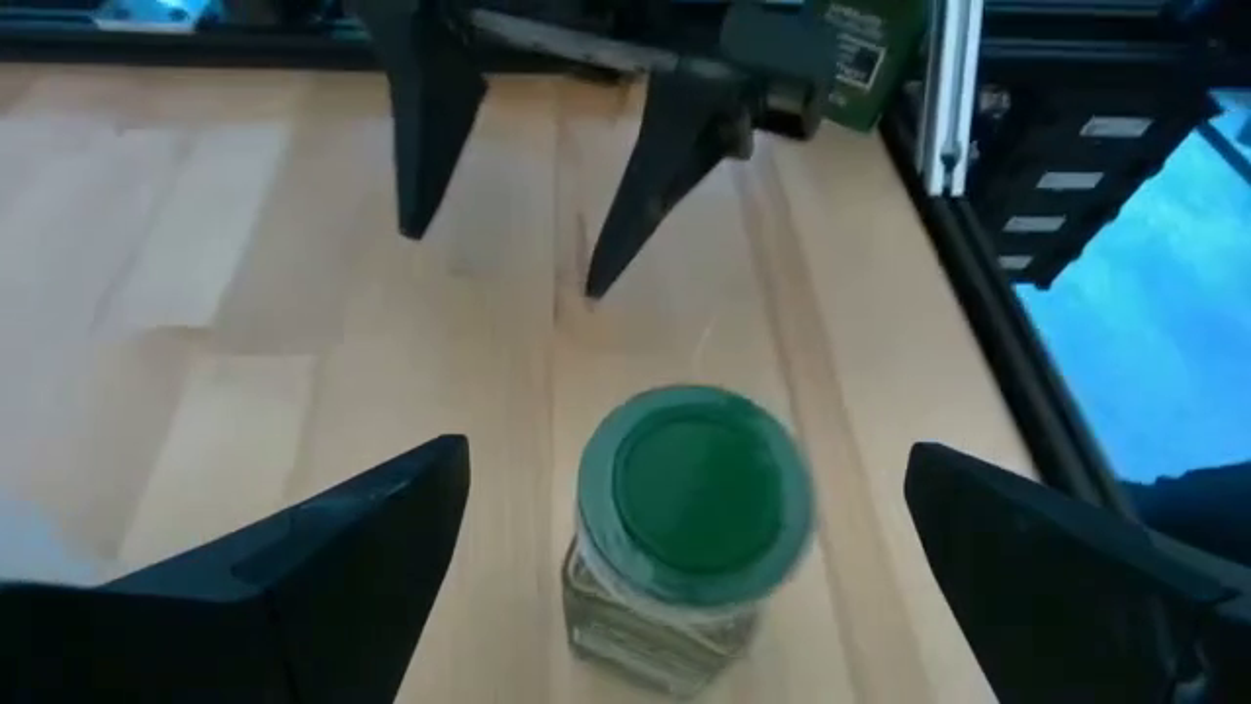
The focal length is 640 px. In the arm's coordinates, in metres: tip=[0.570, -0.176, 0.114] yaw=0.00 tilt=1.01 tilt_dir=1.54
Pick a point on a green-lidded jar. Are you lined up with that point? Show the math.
Green-lidded jar: at (689, 546)
Going straight down, the gripper lands at: (681, 501)
Gap right in the picture ≈ 0.001 m
Gap up in the picture ≈ -0.008 m
Picture right, in the arm's axes = (cos(yaw), sin(yaw)) = (cos(0.00), sin(0.00)) = (1.000, 0.000)
Picture up, in the arm's axes = (-sin(yaw), cos(yaw)) = (0.000, 1.000)
Move = gap right × picture right + gap up × picture up = 0.001 × (1.000, 0.000) + (-0.008) × (0.000, 1.000) = (0.001, -0.008) m
New position = tip + move = (0.570, -0.176) + (0.001, -0.008) = (0.571, -0.184) m
Length of the move = √(0.001² + (-0.008)²) = 0.008 m
Lined up (within 0.02 m)? 0.008 < 0.02, so yes
